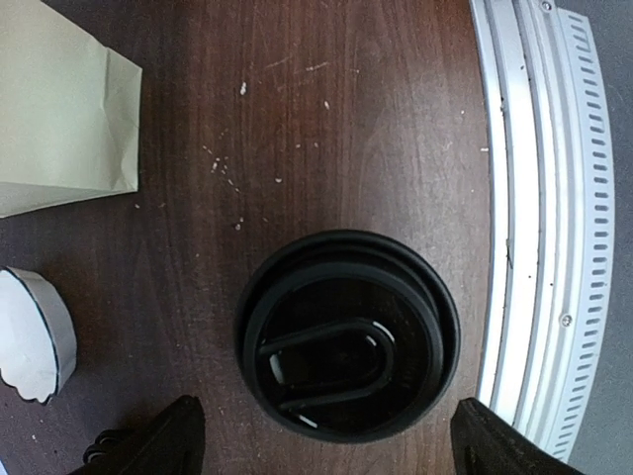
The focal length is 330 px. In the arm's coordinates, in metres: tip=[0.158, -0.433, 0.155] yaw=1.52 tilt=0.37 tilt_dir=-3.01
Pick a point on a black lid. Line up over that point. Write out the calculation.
Black lid: at (348, 331)
Spot straight below the gripper: (332, 395)
Gap right in the picture ≈ 0.005 m
Gap up in the picture ≈ 0.024 m
Picture right, in the arm's axes = (cos(yaw), sin(yaw)) = (cos(1.52), sin(1.52)) = (0.051, 0.999)
Picture up, in the arm's axes = (-sin(yaw), cos(yaw)) = (-0.999, 0.051)
Move = gap right · picture right + gap up · picture up = 0.005 · (0.051, 0.999) + 0.024 · (-0.999, 0.051) = (-0.024, 0.006) m
New position = tip + move = (0.158, -0.433) + (-0.024, 0.006) = (0.134, -0.427) m
Distance to move = √((-0.024)² + 0.006²) = 0.025 m
Lined up before the move (within 0.02 m)? 0.025 ≥ 0.02, so no
